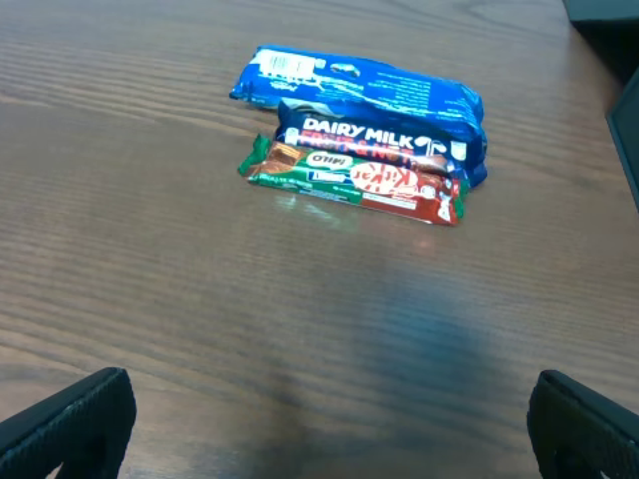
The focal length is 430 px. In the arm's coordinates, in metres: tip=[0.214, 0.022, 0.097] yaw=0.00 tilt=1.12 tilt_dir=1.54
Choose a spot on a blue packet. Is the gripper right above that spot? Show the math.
Blue packet: pixel (338, 81)
Where the gripper would land: below the picture
Offset right in the picture ≈ 0.011 m
Offset up in the picture ≈ 0.229 m
Picture right, in the arm's axes = (cos(yaw), sin(yaw)) = (cos(0.00), sin(0.00)) = (1.000, 0.000)
Picture up, in the arm's axes = (-sin(yaw), cos(yaw)) = (0.000, 1.000)
Move = offset right × picture right + offset up × picture up = 0.011 × (1.000, 0.000) + 0.229 × (0.000, 1.000) = (0.011, 0.229) m
Target = tip + move = (0.214, 0.022) + (0.011, 0.229) = (0.225, 0.251) m
Length of the move = √(0.011² + 0.229²) = 0.229 m
Lined up (within 0.02 m)? 0.229 ≥ 0.02, so no
